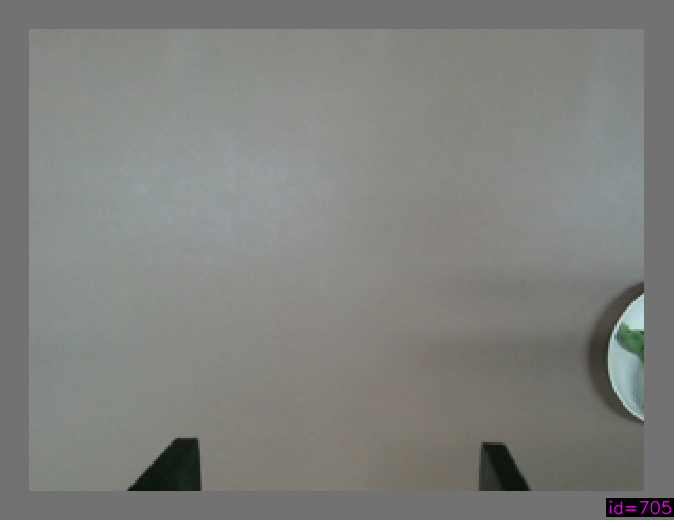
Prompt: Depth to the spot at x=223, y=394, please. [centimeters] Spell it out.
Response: sixty-four centimetres

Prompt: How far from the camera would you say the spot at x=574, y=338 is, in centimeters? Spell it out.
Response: fifty-nine centimetres

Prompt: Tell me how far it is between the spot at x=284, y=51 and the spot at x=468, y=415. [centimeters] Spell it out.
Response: fifty-two centimetres

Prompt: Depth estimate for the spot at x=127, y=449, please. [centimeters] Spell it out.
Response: sixty-five centimetres

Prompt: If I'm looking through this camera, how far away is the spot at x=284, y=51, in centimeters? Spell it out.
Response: sixty-one centimetres

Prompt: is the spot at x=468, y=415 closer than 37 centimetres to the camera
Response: no

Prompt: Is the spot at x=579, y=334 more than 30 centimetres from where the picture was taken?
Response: yes

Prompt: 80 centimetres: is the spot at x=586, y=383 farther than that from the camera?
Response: no

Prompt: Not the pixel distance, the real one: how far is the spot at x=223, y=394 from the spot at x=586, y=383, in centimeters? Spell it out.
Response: forty-eight centimetres

